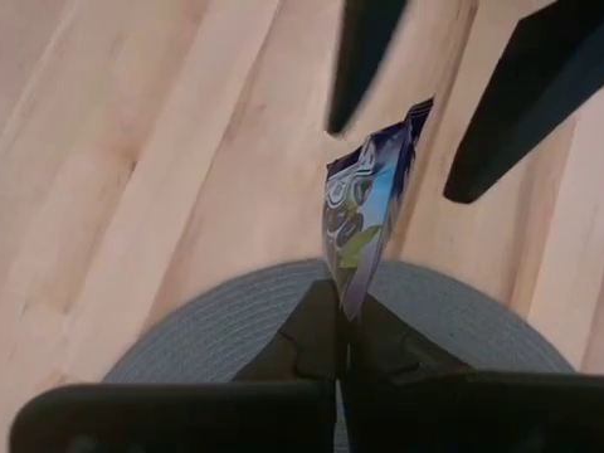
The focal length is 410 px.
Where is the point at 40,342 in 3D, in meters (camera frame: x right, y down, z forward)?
(-0.160, 0.072, 0.246)

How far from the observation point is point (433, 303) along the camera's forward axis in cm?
26.4

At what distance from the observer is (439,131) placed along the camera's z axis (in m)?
0.29

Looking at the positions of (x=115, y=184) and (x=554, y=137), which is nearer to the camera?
(x=115, y=184)

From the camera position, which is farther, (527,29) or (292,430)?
(527,29)

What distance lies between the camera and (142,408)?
0.03 metres

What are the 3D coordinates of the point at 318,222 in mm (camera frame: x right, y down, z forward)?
(11, -3, 270)

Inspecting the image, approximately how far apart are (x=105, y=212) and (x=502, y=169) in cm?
23.8

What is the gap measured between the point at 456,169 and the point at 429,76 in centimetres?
20.5

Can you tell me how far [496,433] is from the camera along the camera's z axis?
37mm

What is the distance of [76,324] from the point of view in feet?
0.82

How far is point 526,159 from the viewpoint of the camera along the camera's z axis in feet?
0.94

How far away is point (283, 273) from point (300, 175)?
6.6 centimetres

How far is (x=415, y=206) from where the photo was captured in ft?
0.91

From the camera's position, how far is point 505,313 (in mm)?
266

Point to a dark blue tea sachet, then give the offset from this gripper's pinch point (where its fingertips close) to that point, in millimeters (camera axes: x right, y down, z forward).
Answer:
(363, 214), offset (5, -22, -15)

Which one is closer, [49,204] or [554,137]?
[49,204]

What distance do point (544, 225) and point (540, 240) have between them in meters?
0.01

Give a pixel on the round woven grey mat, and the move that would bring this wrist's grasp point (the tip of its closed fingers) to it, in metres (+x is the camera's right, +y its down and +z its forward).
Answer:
(210,330), offset (-0.065, 0.045, 0.143)
